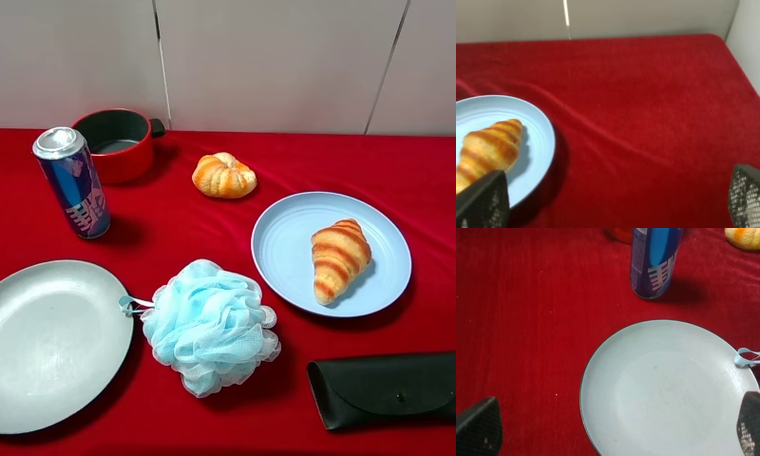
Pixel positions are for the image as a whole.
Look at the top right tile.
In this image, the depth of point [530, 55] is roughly 62 cm.
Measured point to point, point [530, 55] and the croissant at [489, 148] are 28 cm apart.
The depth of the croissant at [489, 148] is 40 cm.
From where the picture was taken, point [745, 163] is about 45 cm away.
